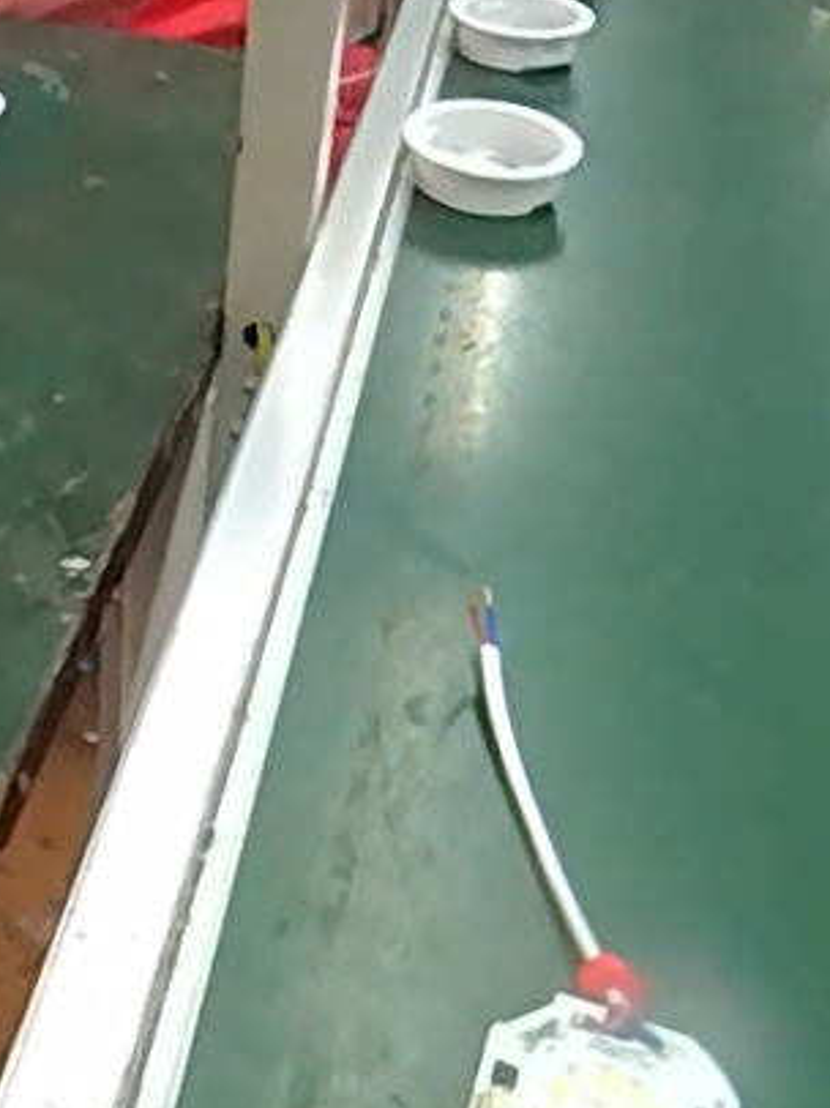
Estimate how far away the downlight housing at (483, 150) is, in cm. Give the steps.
Edges: (403, 138), (583, 156)
Physical size ~ 7.8 cm
Apparent size = sqrt((583 - 403)**2 + (156 - 138)**2) = 181 px
Focal length ~ 1530 px
Depth = focal length * physical size / apparent size = 1530 * 7.8 / 181 = 65.9 cm
